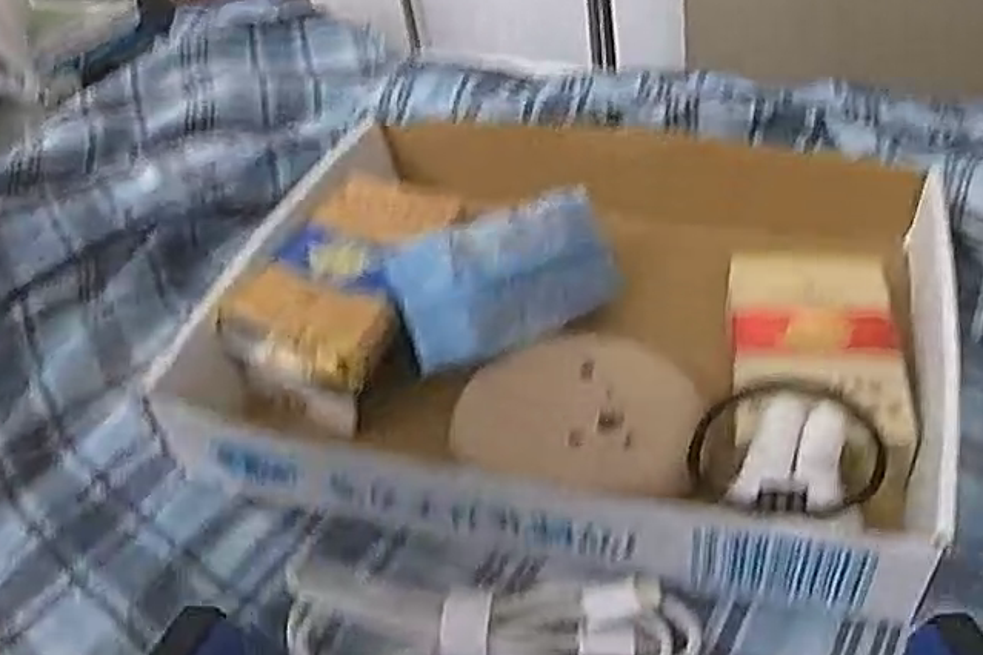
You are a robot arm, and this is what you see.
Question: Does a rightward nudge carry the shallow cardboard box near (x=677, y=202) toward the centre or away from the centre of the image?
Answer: away from the centre

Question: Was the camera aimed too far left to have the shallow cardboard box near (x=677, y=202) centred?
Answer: yes

